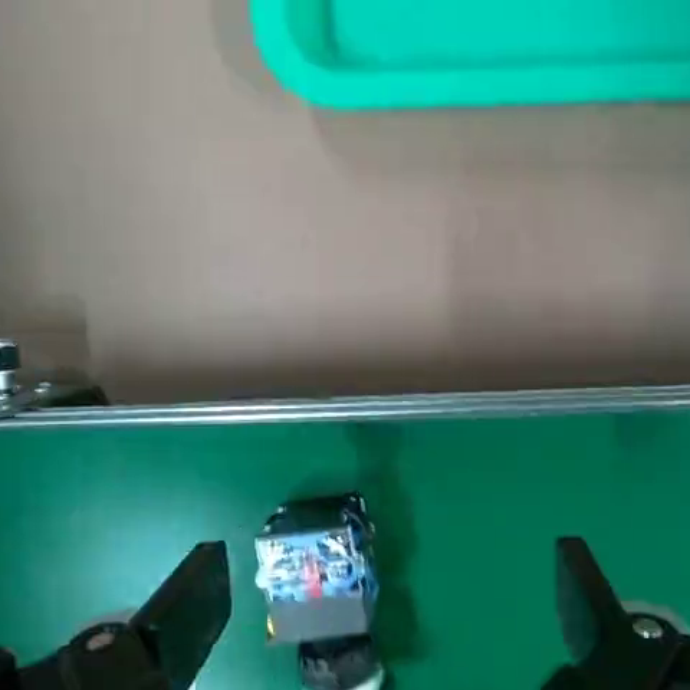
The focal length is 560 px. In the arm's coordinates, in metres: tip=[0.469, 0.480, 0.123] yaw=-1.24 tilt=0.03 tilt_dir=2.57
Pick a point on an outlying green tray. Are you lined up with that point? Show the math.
Outlying green tray: at (350, 53)
Spot straight below the gripper: (407, 475)
Error right in the picture: about -0.028 m
Error up in the picture: about 0.172 m
Picture right, in the arm's axes = (cos(yaw), sin(yaw)) = (cos(-1.24), sin(-1.24)) = (0.325, -0.946)
Picture up, in the arm's axes = (-sin(yaw), cos(yaw)) = (0.946, 0.325)
Move = error right * picture right + error up * picture up = -0.028 * (0.325, -0.946) + 0.172 * (0.946, 0.325) = (0.154, 0.082) m
Target = tip + move = (0.469, 0.480) + (0.154, 0.082) = (0.623, 0.562) m
Distance to move = sqrt(0.154^2 + 0.082^2) = 0.174 m
Lined up (within 0.02 m)? 0.174 >= 0.02, so no
